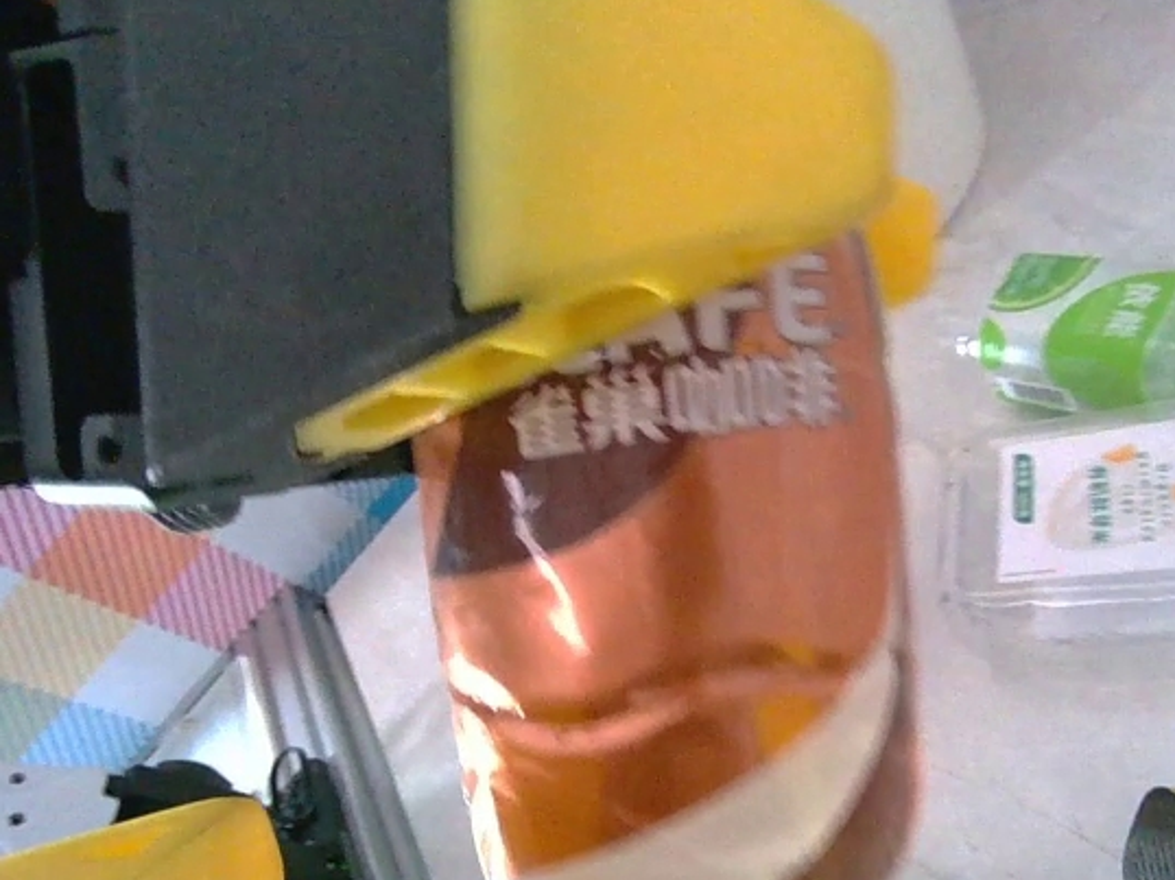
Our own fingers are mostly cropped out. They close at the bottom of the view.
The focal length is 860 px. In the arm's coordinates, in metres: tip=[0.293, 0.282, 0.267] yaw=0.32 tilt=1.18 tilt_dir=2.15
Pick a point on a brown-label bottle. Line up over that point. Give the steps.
Brown-label bottle: pixel (656, 645)
Going straight down, the gripper lands at: (702, 839)
Gap right in the image ≈ 0.008 m, after correcting for the viewing angle (in raw pixels, the point is left of the landing spot)
Gap up in the image ≈ 0.012 m
Image right, in the arm's axes = (cos(yaw), sin(yaw)) = (cos(0.32), sin(0.32)) = (0.949, 0.315)
Image up, in the arm's axes = (-sin(yaw), cos(yaw)) = (-0.315, 0.949)
Move = gap right × image right + gap up × image up = 0.008 × (0.949, 0.315) + 0.012 × (-0.315, 0.949) = (0.004, 0.014) m
Target = tip + move = (0.293, 0.282) + (0.004, 0.014) = (0.297, 0.296) m
Length of the move = √(0.004² + 0.014²) = 0.015 m
Already lined up (within 0.02 m)? 0.015 < 0.02, so yes
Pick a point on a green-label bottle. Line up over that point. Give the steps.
Green-label bottle: pixel (1082, 328)
Going straight down, the gripper lands at: (702, 839)
Gap right in the image ≈ 0.062 m
Gap up in the image ≈ 0.237 m
Image right, in the arm's axes = (cos(yaw), sin(yaw)) = (cos(0.32), sin(0.32)) = (0.949, 0.315)
Image up, in the arm's axes = (-sin(yaw), cos(yaw)) = (-0.315, 0.949)
Move = gap right × image right + gap up × image up = 0.062 × (0.949, 0.315) + 0.237 × (-0.315, 0.949) = (-0.016, 0.244) m
Target = tip + move = (0.293, 0.282) + (-0.016, 0.244) = (0.277, 0.526) m
Length of the move = √((-0.016)² + 0.244²) = 0.245 m
Already lined up (within 0.02 m)? 0.245 ≥ 0.02, so no
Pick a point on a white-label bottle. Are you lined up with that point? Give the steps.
White-label bottle: pixel (1117, 503)
Going straight down, the gripper lands at: (702, 839)
Gap right in the image ≈ 0.050 m
Gap up in the image ≈ 0.157 m
Image right, in the arm's axes = (cos(yaw), sin(yaw)) = (cos(0.32), sin(0.32)) = (0.949, 0.315)
Image up, in the arm's axes = (-sin(yaw), cos(yaw)) = (-0.315, 0.949)
Move = gap right × image right + gap up × image up = 0.050 × (0.949, 0.315) + 0.157 × (-0.315, 0.949) = (-0.002, 0.165) m
Target = tip + move = (0.293, 0.282) + (-0.002, 0.165) = (0.291, 0.447) m
Length of the move = √((-0.002)² + 0.165²) = 0.165 m
Lined up (within 0.02 m)? 0.165 ≥ 0.02, so no
